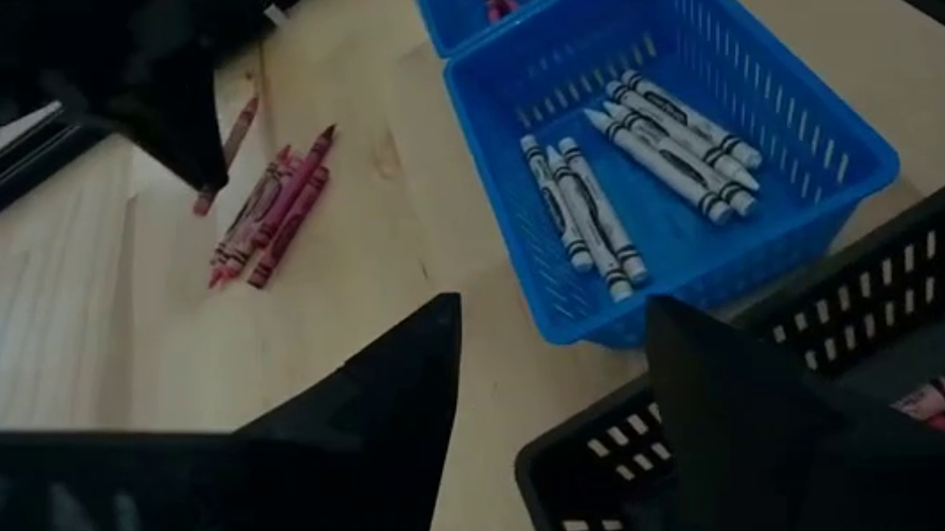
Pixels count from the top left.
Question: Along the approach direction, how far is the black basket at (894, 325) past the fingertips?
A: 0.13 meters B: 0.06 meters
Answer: B

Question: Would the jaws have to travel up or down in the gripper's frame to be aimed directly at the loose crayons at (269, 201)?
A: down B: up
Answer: A

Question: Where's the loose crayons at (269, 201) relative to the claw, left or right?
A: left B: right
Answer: A

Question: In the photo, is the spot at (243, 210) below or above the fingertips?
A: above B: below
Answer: A

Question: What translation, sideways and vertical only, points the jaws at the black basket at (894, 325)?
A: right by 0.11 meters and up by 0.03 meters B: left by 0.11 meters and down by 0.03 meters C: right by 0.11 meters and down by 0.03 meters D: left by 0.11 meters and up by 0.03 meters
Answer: C

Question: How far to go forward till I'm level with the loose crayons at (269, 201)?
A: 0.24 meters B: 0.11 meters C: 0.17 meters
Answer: A

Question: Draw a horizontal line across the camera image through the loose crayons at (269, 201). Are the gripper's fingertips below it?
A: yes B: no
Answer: A

